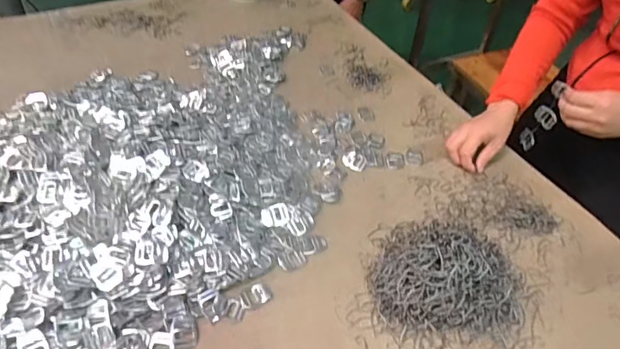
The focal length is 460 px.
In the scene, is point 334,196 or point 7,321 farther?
point 334,196

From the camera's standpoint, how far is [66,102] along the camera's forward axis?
75.5cm

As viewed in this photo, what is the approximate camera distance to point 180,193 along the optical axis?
63.8 cm

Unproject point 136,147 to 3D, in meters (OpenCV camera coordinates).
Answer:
(-0.249, -0.038, 0.661)

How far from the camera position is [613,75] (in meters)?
0.76

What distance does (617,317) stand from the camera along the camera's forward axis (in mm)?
617

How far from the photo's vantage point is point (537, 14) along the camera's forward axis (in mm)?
834

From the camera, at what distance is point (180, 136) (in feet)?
2.37

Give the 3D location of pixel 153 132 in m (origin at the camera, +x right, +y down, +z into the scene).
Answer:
(-0.238, -0.065, 0.698)

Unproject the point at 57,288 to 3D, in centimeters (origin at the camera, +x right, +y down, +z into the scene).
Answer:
(-29.2, 13.2, 52.8)

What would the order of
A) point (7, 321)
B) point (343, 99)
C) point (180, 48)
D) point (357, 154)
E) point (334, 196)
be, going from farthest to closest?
1. point (180, 48)
2. point (343, 99)
3. point (357, 154)
4. point (334, 196)
5. point (7, 321)

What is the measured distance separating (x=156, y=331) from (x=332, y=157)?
0.40 meters

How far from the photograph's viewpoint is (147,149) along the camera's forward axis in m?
0.67

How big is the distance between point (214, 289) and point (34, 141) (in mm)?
346

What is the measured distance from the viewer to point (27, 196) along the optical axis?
585 millimetres

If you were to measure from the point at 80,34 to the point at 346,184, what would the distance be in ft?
2.44

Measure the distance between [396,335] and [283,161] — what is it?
33.0 cm

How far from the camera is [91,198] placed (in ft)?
1.93

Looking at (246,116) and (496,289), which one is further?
(246,116)

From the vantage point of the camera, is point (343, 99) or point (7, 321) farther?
point (343, 99)

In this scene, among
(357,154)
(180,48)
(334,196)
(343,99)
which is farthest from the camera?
(180,48)

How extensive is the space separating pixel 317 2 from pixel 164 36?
1.340 feet

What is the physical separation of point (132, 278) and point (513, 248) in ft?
1.73
